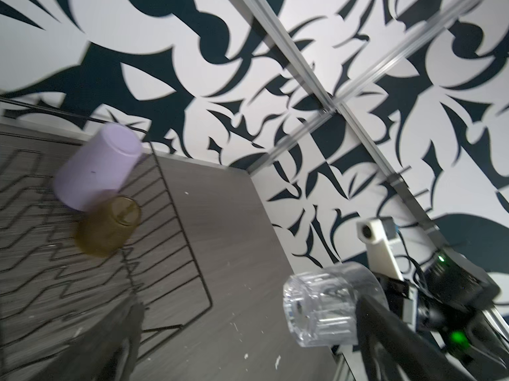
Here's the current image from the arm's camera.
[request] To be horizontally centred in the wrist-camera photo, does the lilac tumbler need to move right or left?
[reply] Right.
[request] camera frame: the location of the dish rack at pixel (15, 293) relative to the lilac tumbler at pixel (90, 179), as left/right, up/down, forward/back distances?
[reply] Left: 52 mm, down: 133 mm, back: 57 mm.
